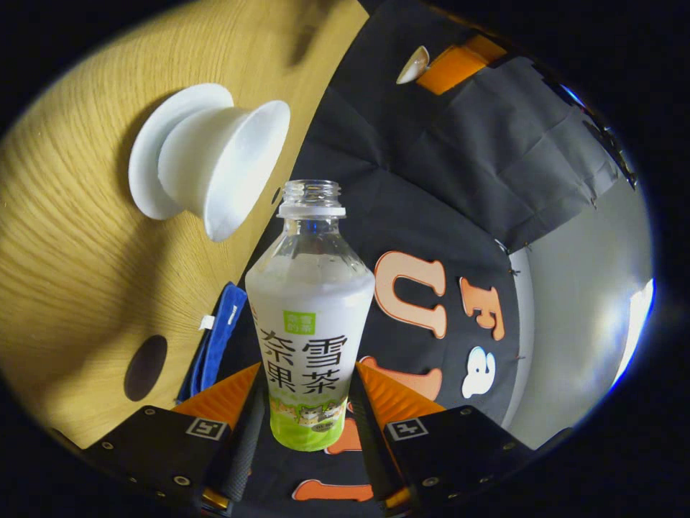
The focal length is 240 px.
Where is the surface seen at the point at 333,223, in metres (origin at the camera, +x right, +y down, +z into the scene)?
(-0.004, -0.017, 0.095)

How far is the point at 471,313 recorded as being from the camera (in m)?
0.834

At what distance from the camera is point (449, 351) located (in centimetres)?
68.4

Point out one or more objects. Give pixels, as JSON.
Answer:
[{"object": "blue towel", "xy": [215, 342]}, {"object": "water bottle", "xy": [308, 316]}, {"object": "teacup", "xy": [226, 169]}]

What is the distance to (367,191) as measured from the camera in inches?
34.63

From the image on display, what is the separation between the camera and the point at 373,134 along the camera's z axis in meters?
0.779

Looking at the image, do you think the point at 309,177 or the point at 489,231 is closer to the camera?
the point at 309,177

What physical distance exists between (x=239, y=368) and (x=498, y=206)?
1.351 meters

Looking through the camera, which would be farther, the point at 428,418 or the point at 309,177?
the point at 309,177

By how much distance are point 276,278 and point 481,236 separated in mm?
1352

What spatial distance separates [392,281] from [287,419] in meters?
0.650

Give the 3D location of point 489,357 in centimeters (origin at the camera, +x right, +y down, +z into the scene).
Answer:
(65.8, 46.7, 77.6)

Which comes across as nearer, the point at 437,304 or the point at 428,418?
the point at 428,418

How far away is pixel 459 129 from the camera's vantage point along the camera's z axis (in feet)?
2.386

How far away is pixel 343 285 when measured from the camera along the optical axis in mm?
84

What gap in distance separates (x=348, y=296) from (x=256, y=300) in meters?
0.036

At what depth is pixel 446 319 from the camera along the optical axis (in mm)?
750

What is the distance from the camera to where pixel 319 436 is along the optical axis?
0.350 feet
